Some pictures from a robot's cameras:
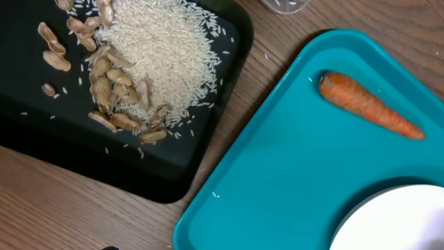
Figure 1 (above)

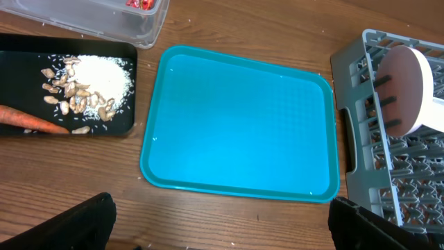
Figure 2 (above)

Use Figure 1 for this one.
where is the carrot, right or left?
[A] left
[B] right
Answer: B
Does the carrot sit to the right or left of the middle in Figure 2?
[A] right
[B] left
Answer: B
